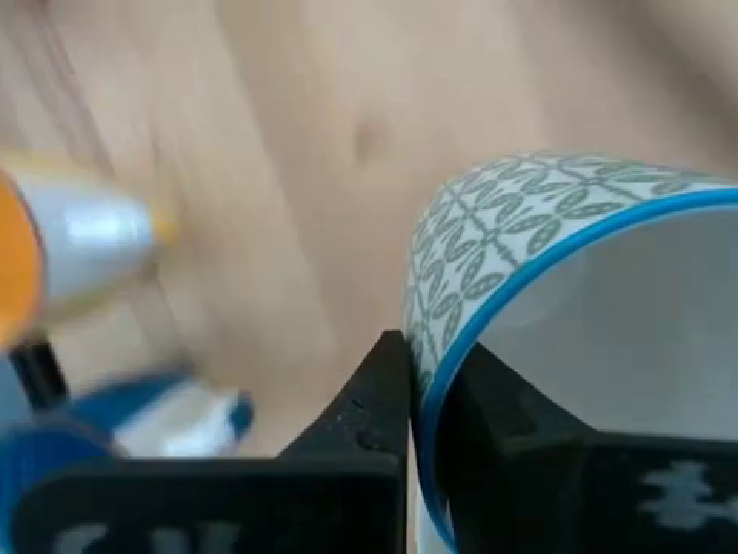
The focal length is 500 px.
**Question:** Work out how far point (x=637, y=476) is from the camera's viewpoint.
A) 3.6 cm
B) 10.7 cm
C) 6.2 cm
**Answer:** A)

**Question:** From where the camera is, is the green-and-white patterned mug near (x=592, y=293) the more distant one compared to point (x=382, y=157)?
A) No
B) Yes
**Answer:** A)

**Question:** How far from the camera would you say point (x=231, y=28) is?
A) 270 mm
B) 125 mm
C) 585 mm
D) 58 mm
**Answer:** A)

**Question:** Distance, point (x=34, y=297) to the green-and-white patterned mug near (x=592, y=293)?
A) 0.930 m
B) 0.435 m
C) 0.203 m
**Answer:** C)

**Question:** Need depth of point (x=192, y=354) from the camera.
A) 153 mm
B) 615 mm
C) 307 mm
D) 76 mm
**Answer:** C)

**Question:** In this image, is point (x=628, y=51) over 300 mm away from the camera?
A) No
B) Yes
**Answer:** A)

